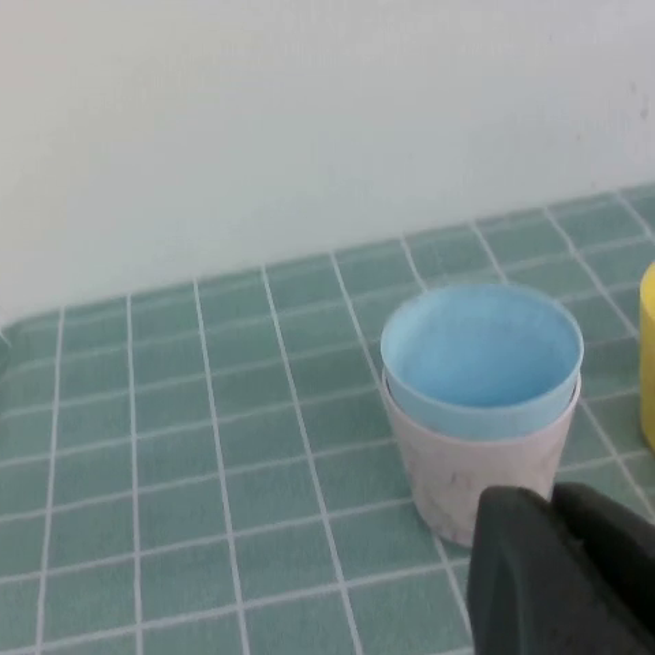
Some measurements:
the light blue cup @ x=482, y=358 span across: 3 inches
